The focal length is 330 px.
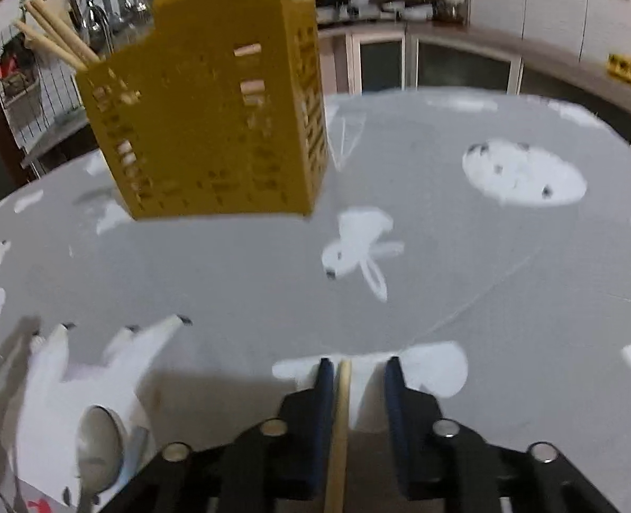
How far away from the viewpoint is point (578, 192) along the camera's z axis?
18.7 cm

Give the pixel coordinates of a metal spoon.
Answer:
(98, 444)

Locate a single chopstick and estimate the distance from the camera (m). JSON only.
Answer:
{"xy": [335, 474], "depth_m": 0.096}

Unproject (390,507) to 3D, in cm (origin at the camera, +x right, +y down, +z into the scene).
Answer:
(2.3, 8.6, 8.6)

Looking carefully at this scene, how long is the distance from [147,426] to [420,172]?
8.83 inches

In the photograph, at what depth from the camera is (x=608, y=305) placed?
0.395 feet

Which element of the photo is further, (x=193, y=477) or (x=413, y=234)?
(x=413, y=234)

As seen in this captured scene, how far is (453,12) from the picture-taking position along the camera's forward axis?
4.175 ft

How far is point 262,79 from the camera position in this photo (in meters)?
0.15

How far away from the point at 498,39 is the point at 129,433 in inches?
53.80

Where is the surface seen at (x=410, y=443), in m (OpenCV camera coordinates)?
(0.023, 0.047, 0.069)

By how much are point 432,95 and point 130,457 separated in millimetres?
404

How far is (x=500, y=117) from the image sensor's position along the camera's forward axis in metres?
0.28

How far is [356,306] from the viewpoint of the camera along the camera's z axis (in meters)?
0.15

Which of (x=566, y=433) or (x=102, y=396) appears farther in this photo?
(x=102, y=396)

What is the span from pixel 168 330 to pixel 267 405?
0.07 metres

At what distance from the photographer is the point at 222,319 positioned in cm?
15.4

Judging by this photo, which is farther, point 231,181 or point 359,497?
point 231,181

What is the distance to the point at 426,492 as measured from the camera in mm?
58
